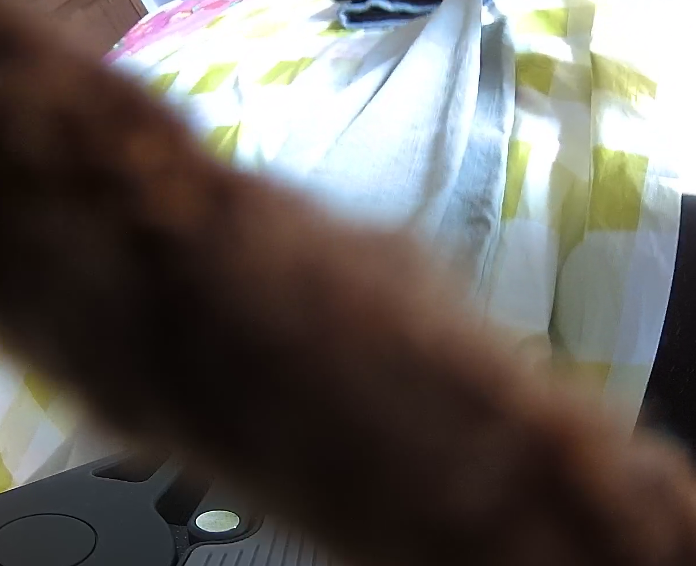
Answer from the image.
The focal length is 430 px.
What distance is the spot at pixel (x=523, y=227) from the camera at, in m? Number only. 0.197
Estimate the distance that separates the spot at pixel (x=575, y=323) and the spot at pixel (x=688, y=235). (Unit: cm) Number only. 6.3
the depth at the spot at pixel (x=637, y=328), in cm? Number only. 13.3
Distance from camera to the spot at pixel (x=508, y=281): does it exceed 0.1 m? Yes.
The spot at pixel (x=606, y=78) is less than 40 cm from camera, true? Yes.
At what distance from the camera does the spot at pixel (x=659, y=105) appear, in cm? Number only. 20.3
